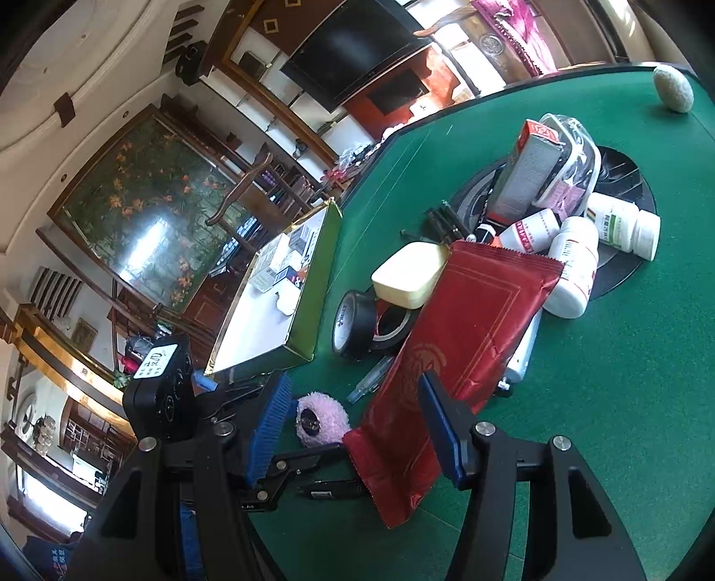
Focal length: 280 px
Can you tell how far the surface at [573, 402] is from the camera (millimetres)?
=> 107
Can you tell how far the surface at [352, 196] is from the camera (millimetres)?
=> 558
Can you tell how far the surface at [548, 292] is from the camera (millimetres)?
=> 107
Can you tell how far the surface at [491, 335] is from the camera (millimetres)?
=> 119
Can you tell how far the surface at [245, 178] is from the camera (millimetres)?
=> 1103
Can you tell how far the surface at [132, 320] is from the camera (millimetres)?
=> 2228
